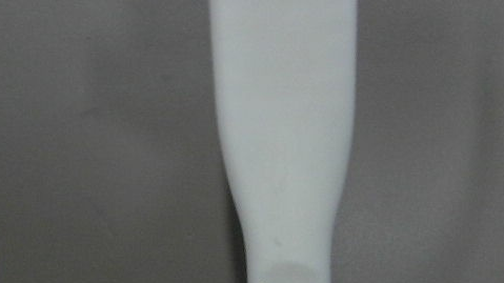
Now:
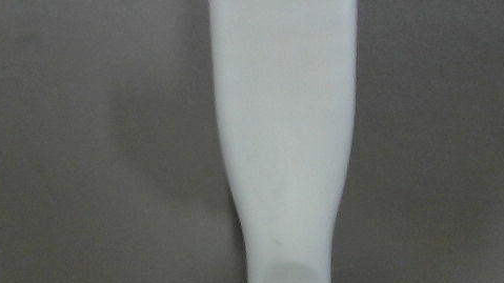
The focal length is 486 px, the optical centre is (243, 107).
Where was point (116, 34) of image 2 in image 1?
[157, 103]
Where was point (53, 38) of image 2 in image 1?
[107, 109]
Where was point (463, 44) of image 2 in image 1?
[412, 94]
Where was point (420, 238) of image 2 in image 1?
[396, 237]
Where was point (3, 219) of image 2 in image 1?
[71, 254]
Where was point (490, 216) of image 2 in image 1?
[444, 216]
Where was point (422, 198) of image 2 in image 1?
[394, 207]
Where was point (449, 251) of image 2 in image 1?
[418, 245]
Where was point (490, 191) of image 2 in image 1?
[442, 198]
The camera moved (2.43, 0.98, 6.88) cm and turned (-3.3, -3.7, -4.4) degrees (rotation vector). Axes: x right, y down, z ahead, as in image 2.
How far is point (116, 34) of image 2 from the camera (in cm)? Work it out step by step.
Same point in image 1: (157, 103)
Lens distortion: small
With the camera's turn undone = (157, 103) rotated by (3.3, 3.7, 4.4) degrees = (190, 70)
Shift in x = 190 − 116 = 74 px
Pixels from centre = 190 − 243 = -53 px
Depth = (focal length × move right − pixels from centre × move ahead) ÷ shift = (486 × 2.43 − (-53) × 6.88) ÷ 74 = (1180.98 − (-364.64)) ÷ 74 = 1545.62 ÷ 74 = 20.9 cm
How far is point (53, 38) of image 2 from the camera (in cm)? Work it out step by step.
Same point in image 1: (107, 109)
Lens distortion: small
With the camera's turn undone = (107, 109) rotated by (3.3, 3.7, 4.4) degrees = (141, 72)
Shift in x = 141 − 53 = 88 px
Pixels from centre = 141 − 243 = -102 px
Depth = (focal length × move right − pixels from centre × move ahead) ÷ shift = (486 × 2.43 − (-102) × 6.88) ÷ 88 = (1180.98 − (-701.76)) ÷ 88 = 1882.74 ÷ 88 = 21.4 cm
